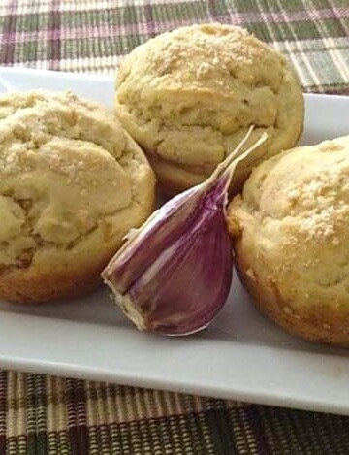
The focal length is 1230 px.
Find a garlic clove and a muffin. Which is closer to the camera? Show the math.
Garlic clove: pixel (179, 258), depth ≈ 37.1 cm
Muffin: pixel (206, 101), depth ≈ 41.0 cm
Compare the depths: 37.1 < 41.0
Closer: garlic clove
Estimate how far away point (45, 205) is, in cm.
38.1
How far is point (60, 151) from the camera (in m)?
0.387
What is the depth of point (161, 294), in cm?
36.9
